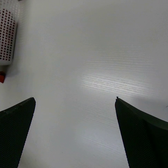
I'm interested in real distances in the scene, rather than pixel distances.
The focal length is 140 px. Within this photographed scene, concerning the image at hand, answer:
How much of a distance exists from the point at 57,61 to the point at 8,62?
262mm

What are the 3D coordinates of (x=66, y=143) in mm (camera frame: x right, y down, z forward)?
(-56, 181, 420)

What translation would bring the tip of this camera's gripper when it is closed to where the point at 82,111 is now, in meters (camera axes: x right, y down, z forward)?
(0.004, 0.060, 0.244)

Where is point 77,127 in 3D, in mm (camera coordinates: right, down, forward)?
(-20, 127, 400)

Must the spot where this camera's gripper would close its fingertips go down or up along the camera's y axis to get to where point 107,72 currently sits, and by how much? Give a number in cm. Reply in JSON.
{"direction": "up", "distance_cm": 4.8}

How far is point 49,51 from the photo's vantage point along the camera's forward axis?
0.473m

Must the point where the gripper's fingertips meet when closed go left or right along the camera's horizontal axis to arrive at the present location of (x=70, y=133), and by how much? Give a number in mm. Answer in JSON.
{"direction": "left", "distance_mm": 29}

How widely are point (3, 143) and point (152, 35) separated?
331 mm

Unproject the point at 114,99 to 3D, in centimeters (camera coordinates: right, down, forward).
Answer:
(7.5, 3.9, 34.4)

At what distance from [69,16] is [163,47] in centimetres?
29.2

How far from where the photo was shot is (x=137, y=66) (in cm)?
31.8

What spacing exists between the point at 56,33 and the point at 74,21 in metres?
0.077

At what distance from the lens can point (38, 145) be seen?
48.8 centimetres

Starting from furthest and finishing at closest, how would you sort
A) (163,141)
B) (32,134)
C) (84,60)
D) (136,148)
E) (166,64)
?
1. (32,134)
2. (84,60)
3. (166,64)
4. (136,148)
5. (163,141)

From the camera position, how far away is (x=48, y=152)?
0.456 m

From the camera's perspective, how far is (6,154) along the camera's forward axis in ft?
0.300

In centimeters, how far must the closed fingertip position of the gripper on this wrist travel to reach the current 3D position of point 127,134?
6.3

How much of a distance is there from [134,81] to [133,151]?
240mm

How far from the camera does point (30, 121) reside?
137 millimetres

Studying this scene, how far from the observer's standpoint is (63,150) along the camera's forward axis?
1.387ft

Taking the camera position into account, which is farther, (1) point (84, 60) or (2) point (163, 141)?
(1) point (84, 60)

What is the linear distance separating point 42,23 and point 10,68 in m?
0.256

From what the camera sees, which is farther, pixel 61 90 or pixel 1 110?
pixel 1 110

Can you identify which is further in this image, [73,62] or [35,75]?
[35,75]

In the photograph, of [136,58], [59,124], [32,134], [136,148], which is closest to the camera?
[136,148]

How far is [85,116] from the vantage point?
38.6 cm

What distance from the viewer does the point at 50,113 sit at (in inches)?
18.10
